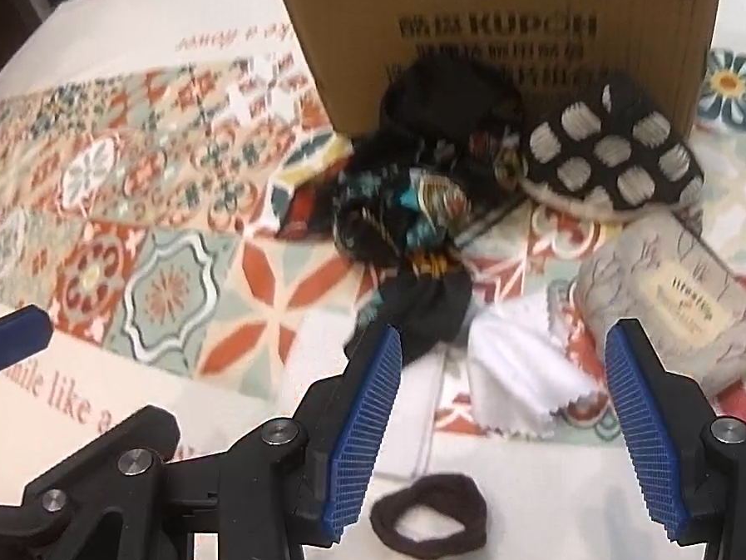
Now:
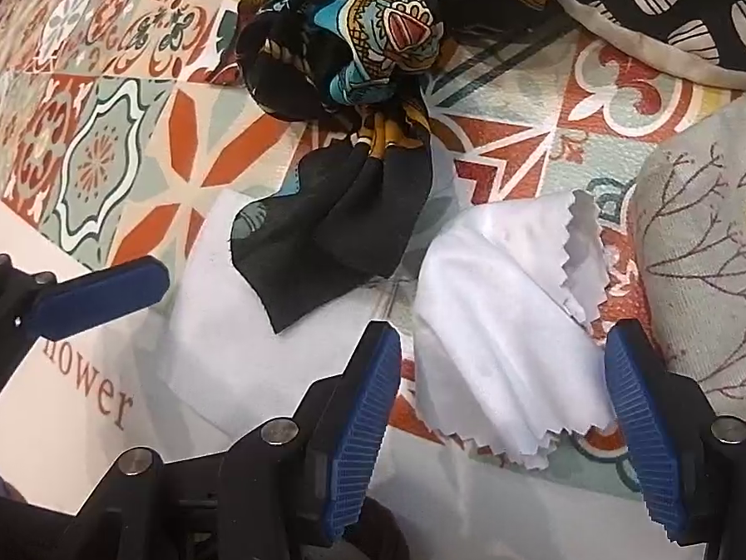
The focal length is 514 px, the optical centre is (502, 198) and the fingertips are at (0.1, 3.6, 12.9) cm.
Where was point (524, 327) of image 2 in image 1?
[529, 357]
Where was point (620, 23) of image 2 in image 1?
[556, 195]
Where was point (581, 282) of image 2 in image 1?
[556, 332]
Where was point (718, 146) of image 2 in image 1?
[617, 253]
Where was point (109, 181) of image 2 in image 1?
[187, 308]
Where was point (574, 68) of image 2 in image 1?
[531, 223]
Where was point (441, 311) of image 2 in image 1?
[484, 353]
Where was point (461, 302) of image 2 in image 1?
[494, 348]
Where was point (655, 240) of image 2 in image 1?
[591, 300]
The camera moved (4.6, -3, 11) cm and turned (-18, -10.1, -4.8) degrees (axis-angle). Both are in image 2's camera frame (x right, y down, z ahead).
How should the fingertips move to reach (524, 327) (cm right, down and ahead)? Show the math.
Match in image 1: (529, 357)
Lens distortion: small
With the camera's turn undone = (529, 357) rotated by (18, 10.1, 4.8) degrees = (612, 198)
Parallax in y = 198 − 327 = -129 px
Pixels from centre = 198 − 198 = 0 px
Depth = (focal length × move down − pixels from centre × move ahead) ÷ parallax = (514 × (-3) − 0 × 11) ÷ (-129) = (-1542 − 0) ÷ (-129) = -1542 ÷ (-129) = 12.0 cm
Right of the camera = (x − centre x) × depth ÷ focal length = (524 − 502) × 12.0 ÷ 514 = 0.5 cm
Down from the camera = (y − centre y) × depth ÷ focal length = (327 − 198) × 12.0 ÷ 514 = 3.0 cm
From the fingertips = (right, down, depth) − fingertips = (0.5, 3.0, 12.0) − (0.1, 3.6, 12.9) = (0.4, -0.6, -0.9) cm
Would the fingertips close on that exact spot? yes
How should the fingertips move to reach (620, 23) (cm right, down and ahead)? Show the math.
Match in image 1: (556, 195)
Lens distortion: too large to triangulate
Depth by eye ≈ 14.5 cm
Right of the camera ≈ 3.5 cm
Down from the camera ≈ -5.2 cm
From the fingertips = (right, down, depth) − fingertips = (3.5, -5.2, 14.5) − (0.1, 3.6, 12.9) = (3.4, -8.8, 1.6) cm
Would the fingertips close on that exact spot? no
